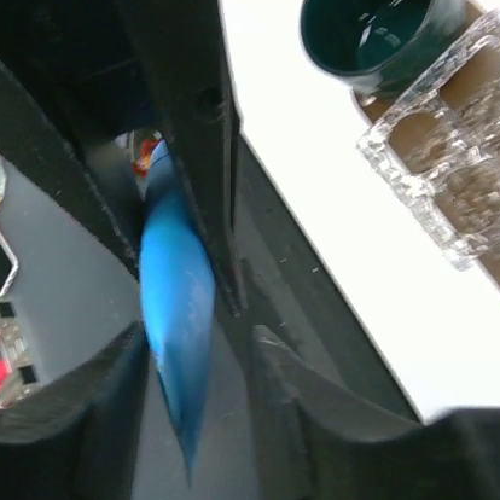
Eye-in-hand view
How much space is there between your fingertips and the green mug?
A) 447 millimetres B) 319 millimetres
B
